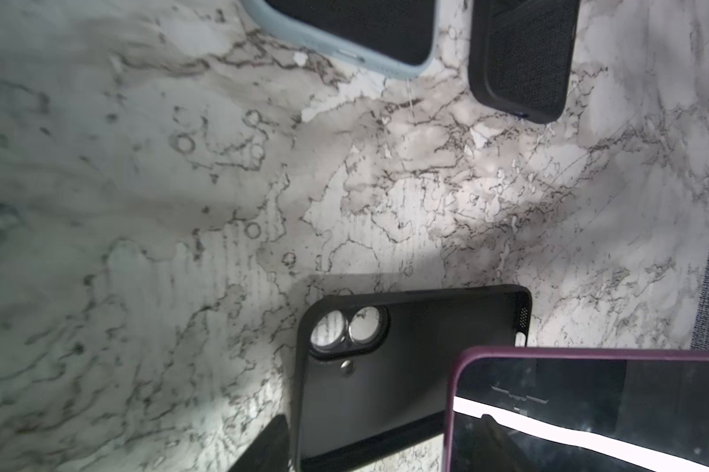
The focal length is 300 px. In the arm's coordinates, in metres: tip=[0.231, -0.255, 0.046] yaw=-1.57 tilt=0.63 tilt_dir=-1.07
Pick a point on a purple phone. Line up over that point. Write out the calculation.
Purple phone: at (626, 432)
Spot straight below the gripper: (326, 376)
Offset right in the picture ~ 0.098 m
Offset up in the picture ~ -0.018 m
Picture right, in the arm's axes = (cos(yaw), sin(yaw)) = (cos(-1.57), sin(-1.57)) = (0.001, -1.000)
Picture up, in the arm's axes = (-sin(yaw), cos(yaw)) = (1.000, 0.001)
Move = offset right * picture right + offset up * picture up = 0.098 * (0.001, -1.000) + (-0.018) * (1.000, 0.001) = (-0.018, -0.098) m
New position = tip + move = (0.231, -0.255) + (-0.018, -0.098) = (0.213, -0.353) m
Distance to move = sqrt((-0.018)**2 + (-0.098)**2) = 0.100 m
Lined up already (within 0.02 m)? 0.100 >= 0.02, so no
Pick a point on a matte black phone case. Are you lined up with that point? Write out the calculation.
Matte black phone case: at (523, 23)
Spot straight below the gripper: (326, 376)
Offset right in the picture ~ 0.105 m
Offset up in the picture ~ 0.151 m
Picture right, in the arm's axes = (cos(yaw), sin(yaw)) = (cos(-1.57), sin(-1.57)) = (0.001, -1.000)
Picture up, in the arm's axes = (-sin(yaw), cos(yaw)) = (1.000, 0.001)
Move = offset right * picture right + offset up * picture up = 0.105 * (0.001, -1.000) + 0.151 * (1.000, 0.001) = (0.151, -0.105) m
New position = tip + move = (0.231, -0.255) + (0.151, -0.105) = (0.382, -0.360) m
Distance to move = sqrt(0.151**2 + (-0.105)**2) = 0.184 m
Lined up (within 0.02 m)? 0.184 >= 0.02, so no
